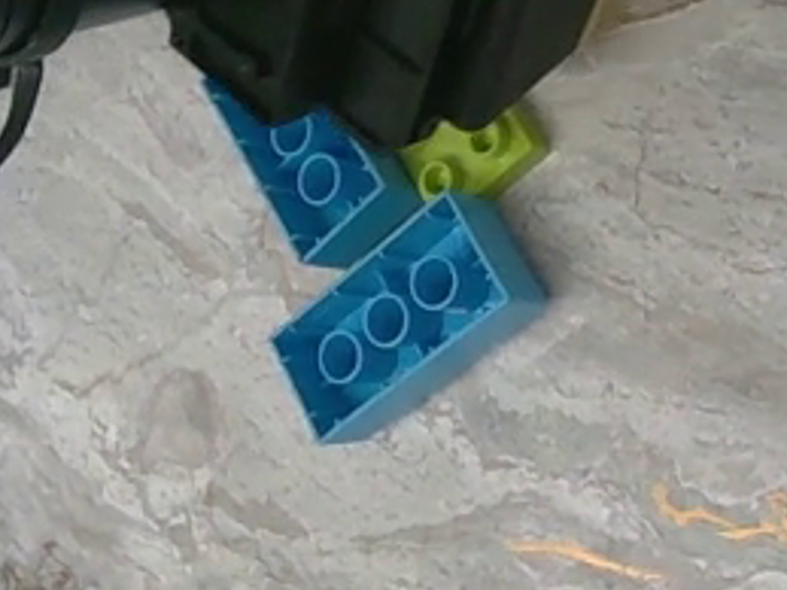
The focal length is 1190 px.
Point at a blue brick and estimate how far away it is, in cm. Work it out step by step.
Location: (445, 293)
Opposite edges: (303, 397), (511, 239)
Apparent size = √((511 − 303)² + (397 − 239)²) = 261 px
True size ≈ 6.6 cm
Distance = focal length × true size ÷ apparent size = 1190 × 6.6 ÷ 261 = 30.1 cm
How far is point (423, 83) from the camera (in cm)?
23.2
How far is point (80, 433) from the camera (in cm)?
36.6
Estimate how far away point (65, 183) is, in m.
0.38
